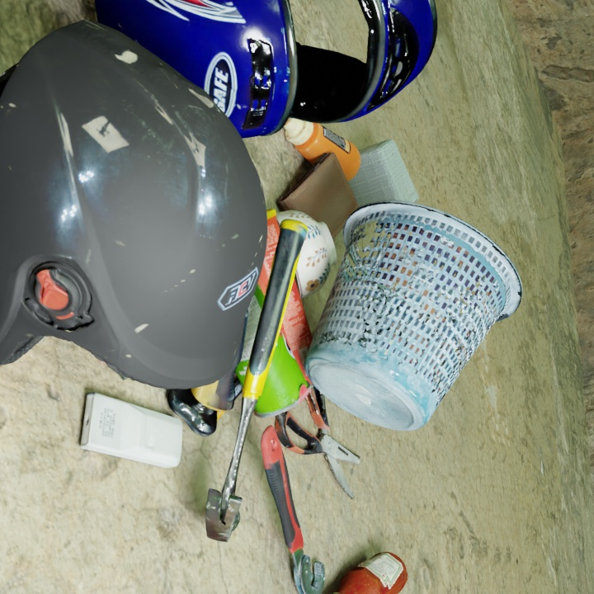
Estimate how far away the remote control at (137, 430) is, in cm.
69.8
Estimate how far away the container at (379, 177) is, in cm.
124.4
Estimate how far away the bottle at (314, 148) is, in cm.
110.6
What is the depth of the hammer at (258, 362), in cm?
74.9
